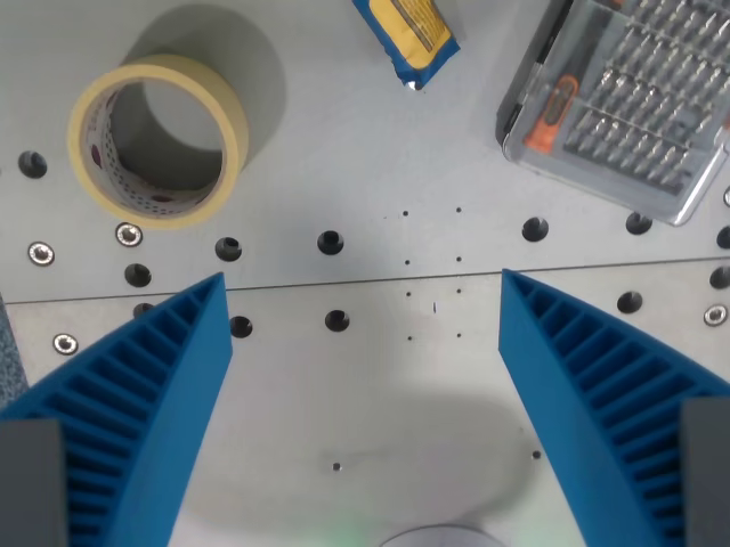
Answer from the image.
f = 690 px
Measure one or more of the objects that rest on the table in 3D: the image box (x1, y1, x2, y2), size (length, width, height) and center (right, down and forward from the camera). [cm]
- yellow masking tape roll: [67, 55, 249, 229], [9.4, 9.4, 5.2], [-11.8, -8.1, 41.7] cm

